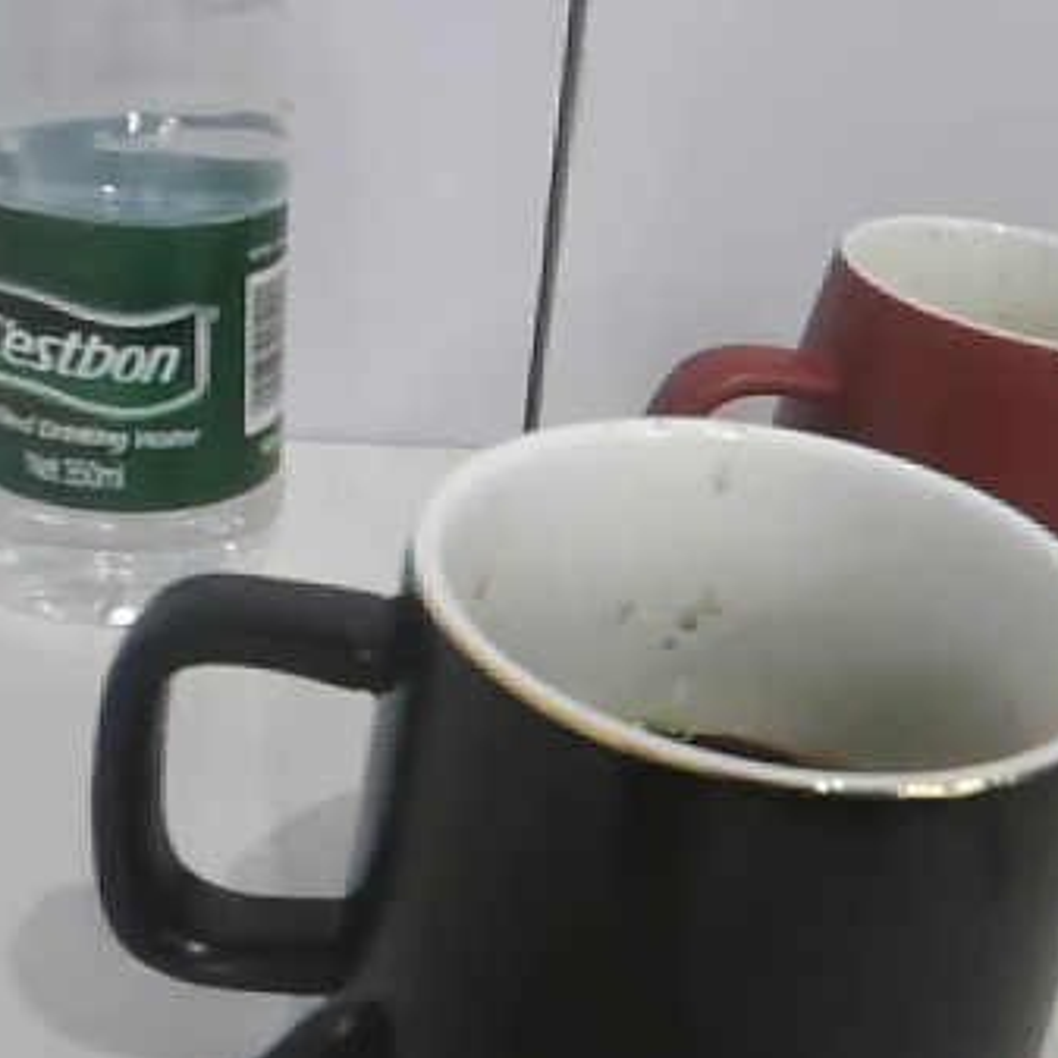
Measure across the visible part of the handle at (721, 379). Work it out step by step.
Physical span: about 3.2 cm
Endpoints: (661, 387), (832, 366)
Span in pixels = sqrt((832 - 661)^2 + (387 - 366)^2) = 172 px
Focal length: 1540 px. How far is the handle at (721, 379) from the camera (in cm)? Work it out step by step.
Depth = focal length * physical span / span in pixels = 1540 * 3.2 / 172 = 28.7 cm
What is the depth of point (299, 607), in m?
0.17
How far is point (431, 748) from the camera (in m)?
0.15
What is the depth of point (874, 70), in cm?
37.0
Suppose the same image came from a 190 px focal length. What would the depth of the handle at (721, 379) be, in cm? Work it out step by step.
Depth = focal length * physical span / span in pixels = 190 * 3.2 / 172 = 3.5 cm
